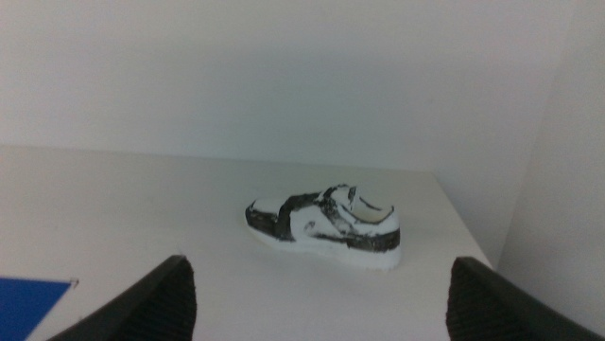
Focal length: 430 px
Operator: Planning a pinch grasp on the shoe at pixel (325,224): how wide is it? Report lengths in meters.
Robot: approximately 0.075 m
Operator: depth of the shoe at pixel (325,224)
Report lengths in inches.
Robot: approximately 16.6 in
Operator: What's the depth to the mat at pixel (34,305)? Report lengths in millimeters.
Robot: approximately 353 mm
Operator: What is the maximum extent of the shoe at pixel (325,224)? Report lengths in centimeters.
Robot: approximately 16.4 cm
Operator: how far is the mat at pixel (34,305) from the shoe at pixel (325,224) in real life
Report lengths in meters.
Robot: approximately 0.261 m
